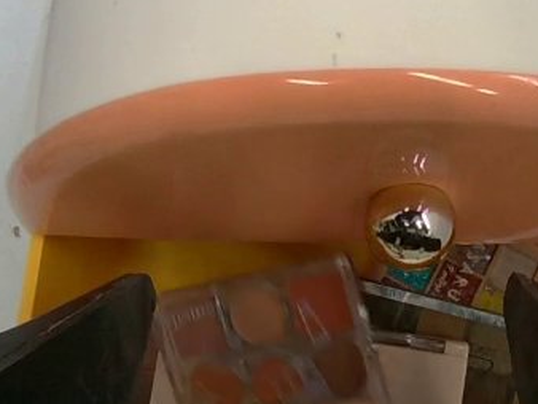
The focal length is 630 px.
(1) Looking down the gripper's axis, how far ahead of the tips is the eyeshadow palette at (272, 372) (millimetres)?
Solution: 7 mm
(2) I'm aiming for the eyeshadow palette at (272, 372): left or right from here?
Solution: left
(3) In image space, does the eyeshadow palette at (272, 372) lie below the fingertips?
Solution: yes
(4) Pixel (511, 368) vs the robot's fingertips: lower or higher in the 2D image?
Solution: lower
